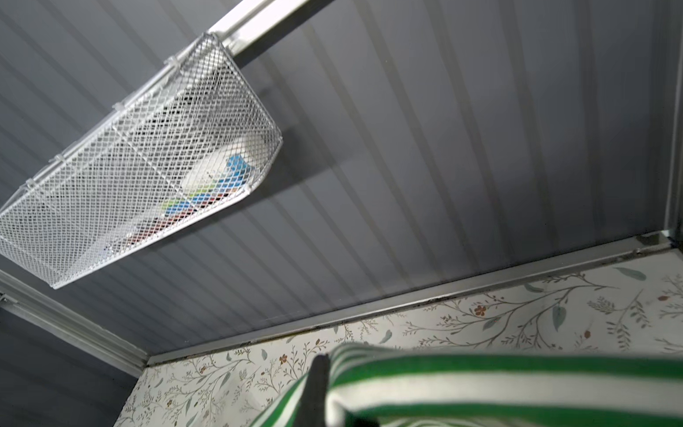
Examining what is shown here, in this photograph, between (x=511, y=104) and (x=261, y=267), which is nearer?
(x=511, y=104)

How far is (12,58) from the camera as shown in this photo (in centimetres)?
33.6

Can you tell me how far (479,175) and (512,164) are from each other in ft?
0.13

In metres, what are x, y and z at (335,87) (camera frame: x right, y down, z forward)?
(-0.007, -0.133, 0.329)

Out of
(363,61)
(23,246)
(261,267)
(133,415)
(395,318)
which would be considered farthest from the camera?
(133,415)

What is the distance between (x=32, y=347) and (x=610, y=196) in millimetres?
1130

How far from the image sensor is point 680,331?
0.32m

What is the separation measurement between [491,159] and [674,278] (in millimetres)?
245

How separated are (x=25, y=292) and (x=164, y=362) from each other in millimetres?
343

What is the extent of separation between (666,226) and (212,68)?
1.914 feet

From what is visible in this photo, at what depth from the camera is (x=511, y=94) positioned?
0.32 metres

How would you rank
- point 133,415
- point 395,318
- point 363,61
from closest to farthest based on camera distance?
1. point 363,61
2. point 395,318
3. point 133,415

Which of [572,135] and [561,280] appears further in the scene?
[561,280]

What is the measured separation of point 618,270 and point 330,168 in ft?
1.29

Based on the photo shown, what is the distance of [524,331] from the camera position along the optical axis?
1.298ft

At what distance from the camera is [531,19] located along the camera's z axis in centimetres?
27.3

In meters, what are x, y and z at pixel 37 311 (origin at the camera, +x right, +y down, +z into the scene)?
(-0.707, 0.211, 0.691)

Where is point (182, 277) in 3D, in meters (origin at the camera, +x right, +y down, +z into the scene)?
(-0.320, 0.119, 0.600)

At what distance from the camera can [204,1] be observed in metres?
0.28

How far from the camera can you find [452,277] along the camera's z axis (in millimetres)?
509

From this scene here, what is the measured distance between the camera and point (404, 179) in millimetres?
396

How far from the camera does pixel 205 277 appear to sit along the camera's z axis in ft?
1.94

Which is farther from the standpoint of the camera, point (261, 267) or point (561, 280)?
point (261, 267)
